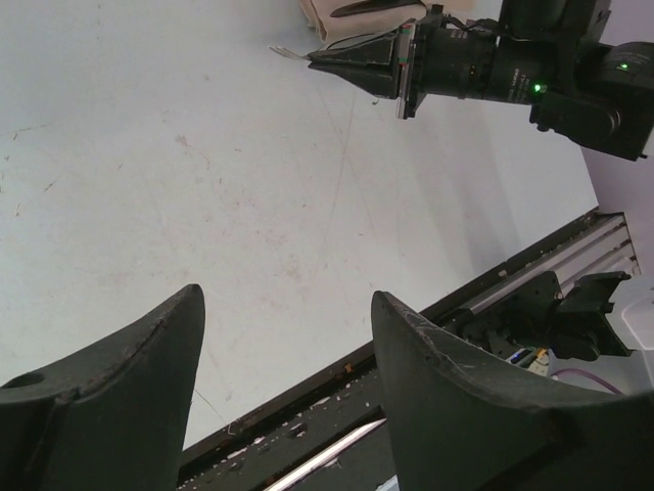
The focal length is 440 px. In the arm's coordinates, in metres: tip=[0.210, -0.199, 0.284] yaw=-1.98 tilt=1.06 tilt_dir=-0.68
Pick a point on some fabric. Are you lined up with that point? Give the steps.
Fabric: at (336, 28)
Going straight down, the gripper lands at: (157, 299)
Offset right in the picture ≈ 0.175 m
Offset up in the picture ≈ 0.292 m
Picture right, in the arm's axes = (cos(yaw), sin(yaw)) = (cos(-1.98), sin(-1.98)) = (-0.398, -0.917)
Picture up, in the arm's axes = (-sin(yaw), cos(yaw)) = (0.917, -0.398)
Move = offset right * picture right + offset up * picture up = 0.175 * (-0.398, -0.917) + 0.292 * (0.917, -0.398) = (0.198, -0.277) m
New position = tip + move = (0.210, -0.199) + (0.198, -0.277) = (0.408, -0.476) m
Length of the move = sqrt(0.198^2 + (-0.277)^2) = 0.340 m
Lined up (within 0.02 m)? 0.340 >= 0.02, so no
